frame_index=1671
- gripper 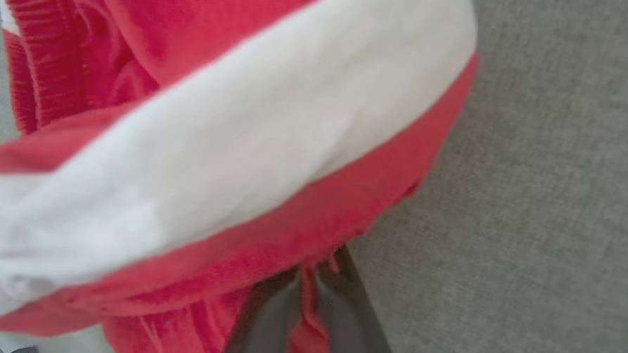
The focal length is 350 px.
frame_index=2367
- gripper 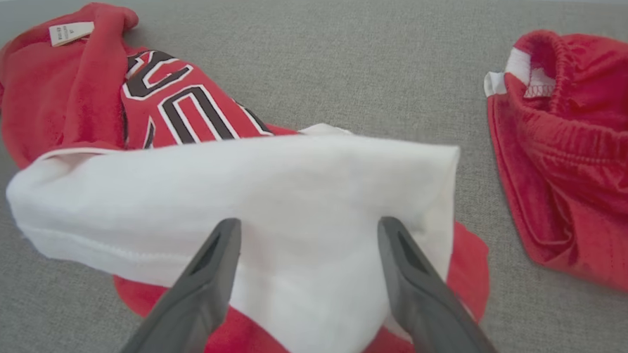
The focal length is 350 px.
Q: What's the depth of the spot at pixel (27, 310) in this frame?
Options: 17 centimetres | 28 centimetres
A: 17 centimetres
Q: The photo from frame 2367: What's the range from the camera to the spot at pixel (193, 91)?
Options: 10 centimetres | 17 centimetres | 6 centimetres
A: 17 centimetres
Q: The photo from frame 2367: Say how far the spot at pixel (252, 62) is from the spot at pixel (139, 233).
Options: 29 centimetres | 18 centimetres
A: 18 centimetres
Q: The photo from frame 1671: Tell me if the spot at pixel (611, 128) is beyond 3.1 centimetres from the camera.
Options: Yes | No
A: Yes
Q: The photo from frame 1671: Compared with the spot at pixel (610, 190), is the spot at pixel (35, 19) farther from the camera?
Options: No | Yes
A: Yes
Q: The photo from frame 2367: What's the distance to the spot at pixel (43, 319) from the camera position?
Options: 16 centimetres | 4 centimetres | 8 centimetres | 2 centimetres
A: 16 centimetres
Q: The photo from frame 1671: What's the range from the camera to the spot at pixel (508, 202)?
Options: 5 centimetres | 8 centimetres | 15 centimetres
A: 8 centimetres
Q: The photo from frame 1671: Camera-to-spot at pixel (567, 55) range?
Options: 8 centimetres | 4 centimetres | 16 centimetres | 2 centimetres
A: 8 centimetres
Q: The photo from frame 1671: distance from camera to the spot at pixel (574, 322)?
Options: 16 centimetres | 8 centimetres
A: 8 centimetres
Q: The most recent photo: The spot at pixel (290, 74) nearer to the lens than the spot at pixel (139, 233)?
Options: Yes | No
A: No
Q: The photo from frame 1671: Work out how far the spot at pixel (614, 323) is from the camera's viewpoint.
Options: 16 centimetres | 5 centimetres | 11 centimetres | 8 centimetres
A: 8 centimetres
